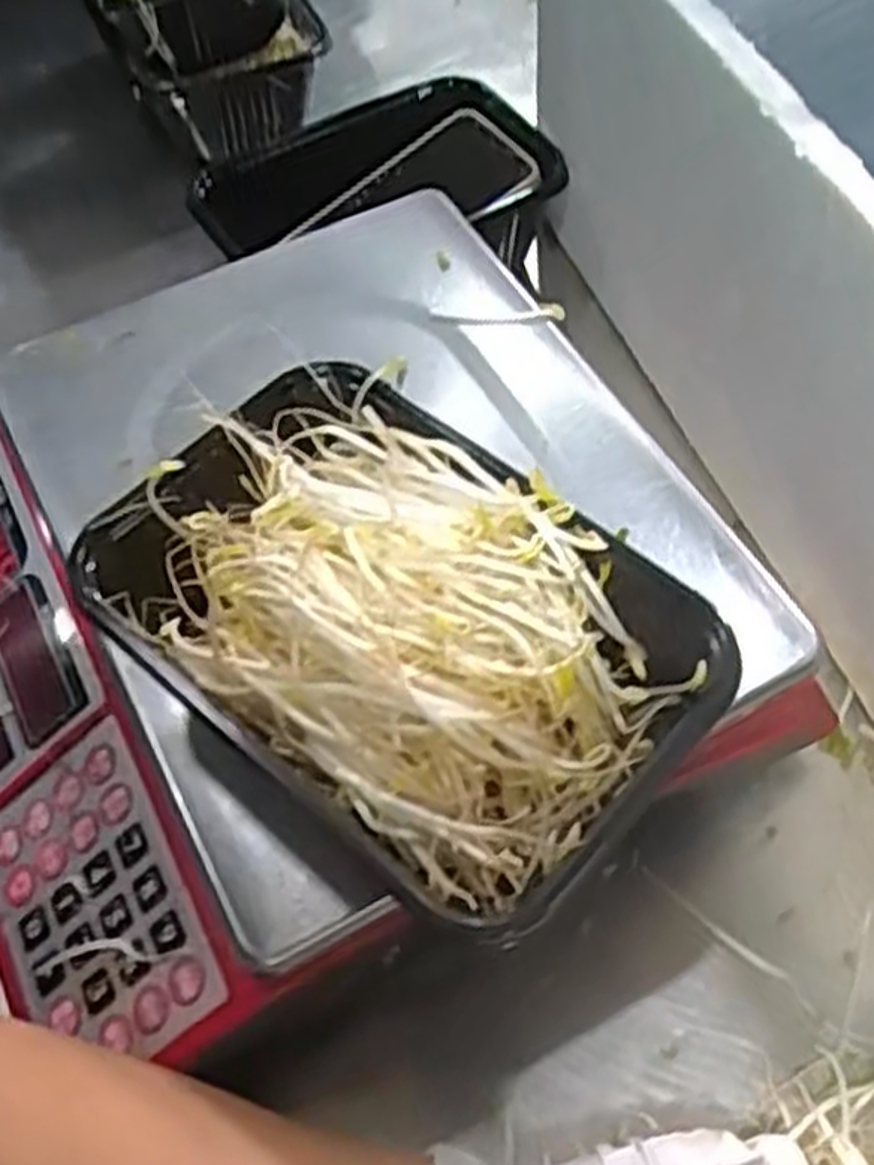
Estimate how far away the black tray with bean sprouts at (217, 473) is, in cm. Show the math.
Edges: (189, 445), (633, 830)
Physical span ≈ 17.9 cm
Span in the image = √((633 − 189)² + (830 − 445)²) = 588 px
Focal length ≈ 1130 px
Distance = focal length × physical span / span in the image = 1130 × 17.9 / 588 = 34.4 cm
